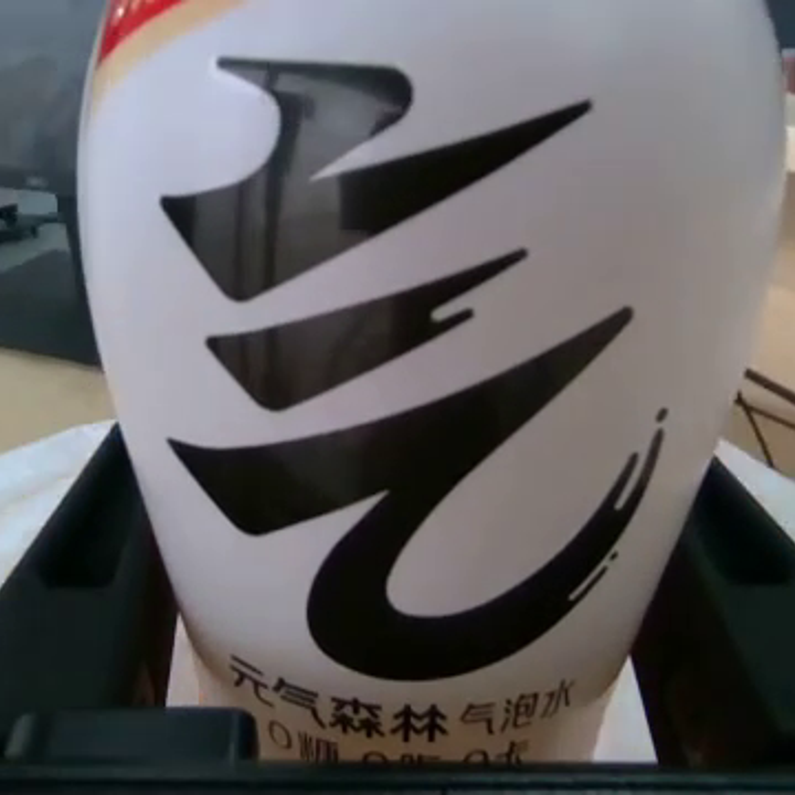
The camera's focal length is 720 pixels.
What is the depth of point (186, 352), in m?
0.063
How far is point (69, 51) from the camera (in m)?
0.493
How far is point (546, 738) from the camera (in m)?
0.086
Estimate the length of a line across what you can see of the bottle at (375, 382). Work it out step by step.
Real span ≈ 6.2 cm
Edges: (109, 382), (738, 382)
Span in pixels = 738 - 109 = 629 px
